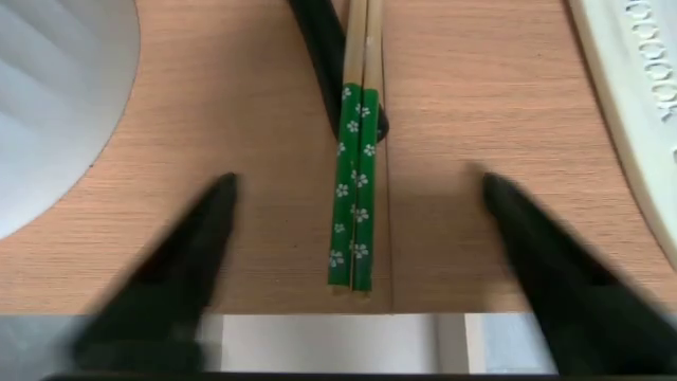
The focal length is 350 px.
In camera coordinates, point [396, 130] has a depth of 15.7 cm.
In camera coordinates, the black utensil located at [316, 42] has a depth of 15.6 cm.
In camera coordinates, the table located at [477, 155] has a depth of 15.3 cm.
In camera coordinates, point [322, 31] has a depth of 15.5 cm.
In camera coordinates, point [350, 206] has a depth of 13.3 cm.
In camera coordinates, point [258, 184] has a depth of 15.7 cm.
